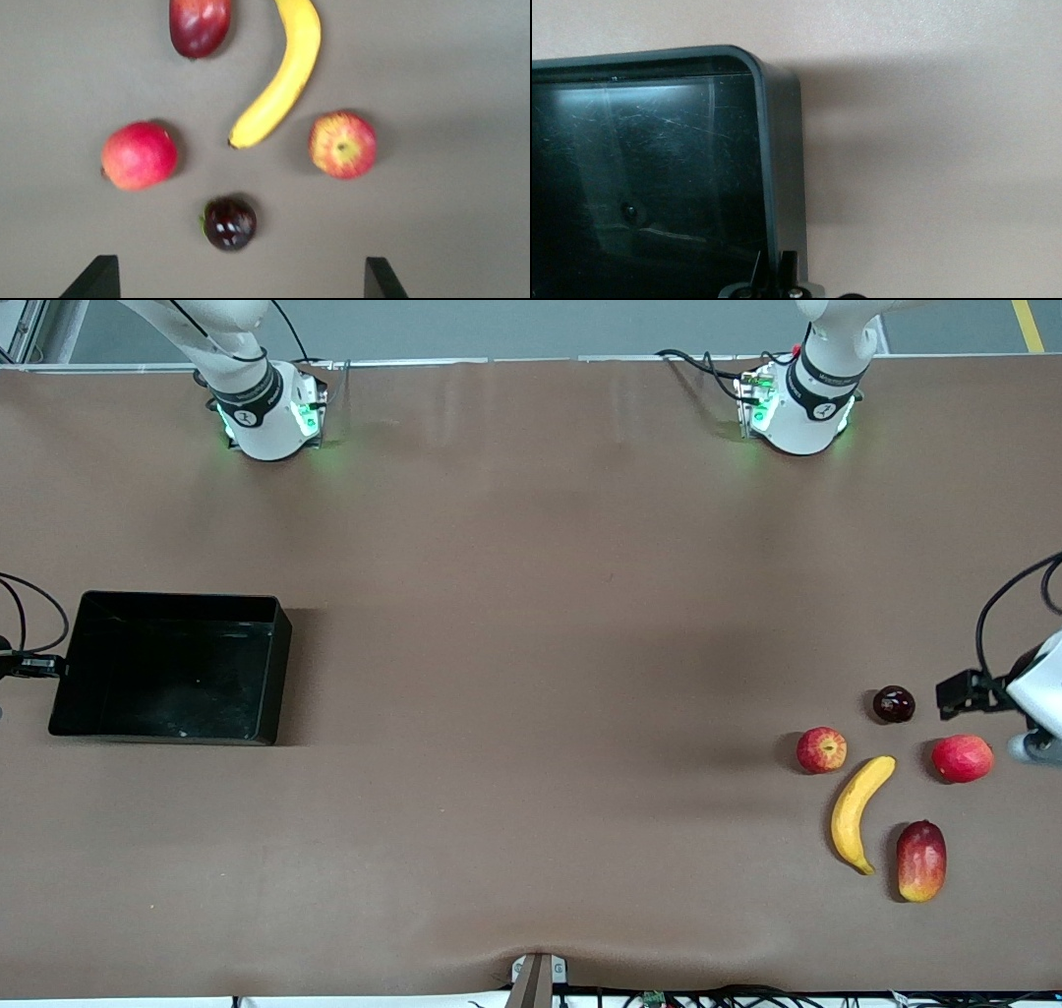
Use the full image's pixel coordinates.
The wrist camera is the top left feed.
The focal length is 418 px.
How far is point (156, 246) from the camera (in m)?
0.518
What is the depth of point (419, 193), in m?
0.482
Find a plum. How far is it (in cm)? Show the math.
Location: (230, 220)
Endpoints: (203, 226), (256, 221)
Size in pixels = √((256 - 203)² + (226 - 221)²) = 53 px
True size ≈ 5.8 cm
Distance = focal length · true size / size in pixels = 418 · 5.8 / 53 = 45.7 cm
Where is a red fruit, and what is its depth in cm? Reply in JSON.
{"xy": [139, 155], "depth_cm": 43.9}
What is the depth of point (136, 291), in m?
0.528
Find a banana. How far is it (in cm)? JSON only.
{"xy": [286, 67], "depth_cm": 44.0}
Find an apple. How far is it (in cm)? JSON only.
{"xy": [342, 146], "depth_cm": 41.4}
